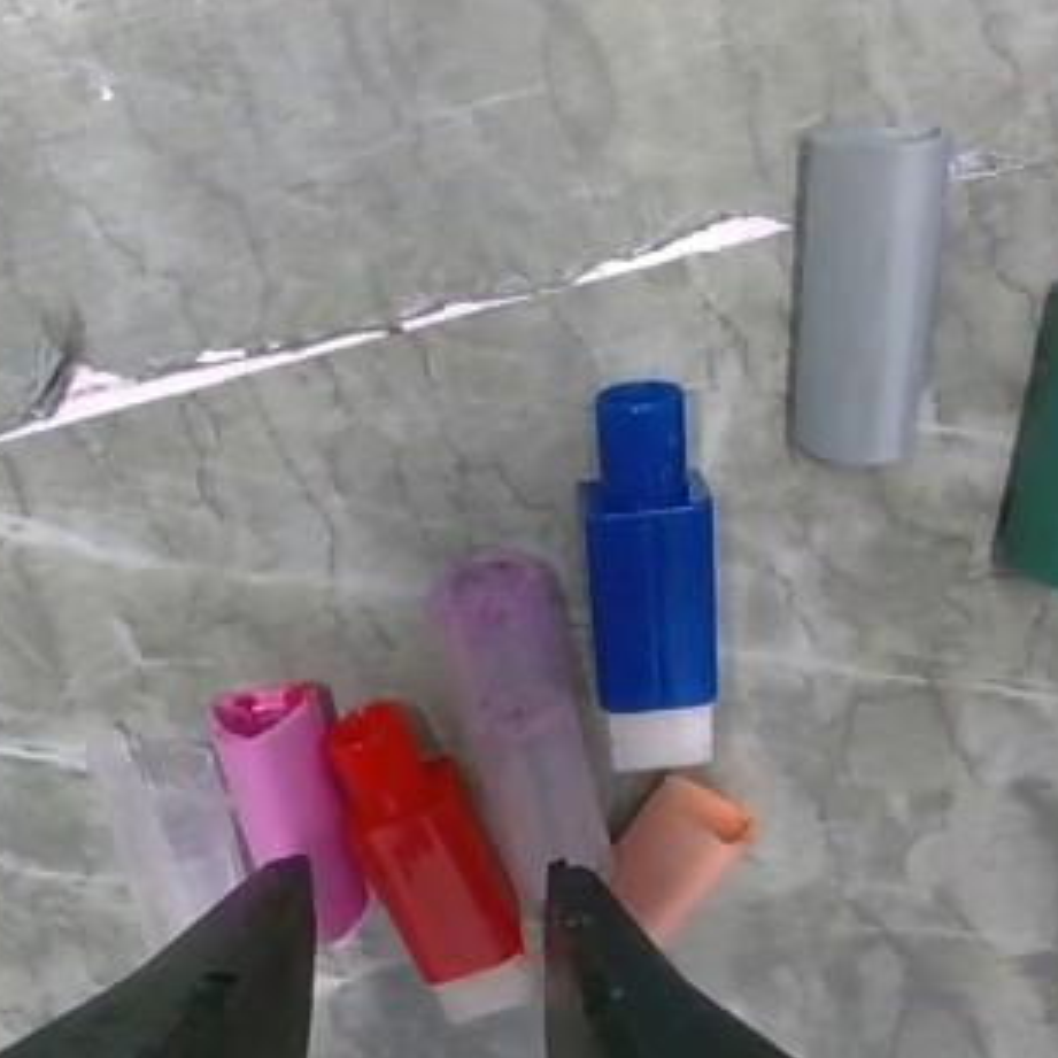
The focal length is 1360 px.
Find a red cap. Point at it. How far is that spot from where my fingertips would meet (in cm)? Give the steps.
Where the fingertips would meet: pixel (421, 895), depth ≈ 14.9 cm
Red cap: pixel (439, 880), depth ≈ 15.5 cm
Forward = object depth - fingertip depth = 15.5 - 14.9 = 0.6 cm
Right of the fingertips ≈ 0.2 cm
Down from the fingertips ≈ -0.1 cm
Straight-line distance = sqrt(forward^2 + right^2 + down^2) = sqrt(0.6^2 + 0.2^2 + (-0.1)^2) = 0.6 cm
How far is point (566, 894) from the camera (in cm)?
13.0
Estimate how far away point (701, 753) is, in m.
0.149
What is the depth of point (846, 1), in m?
0.123
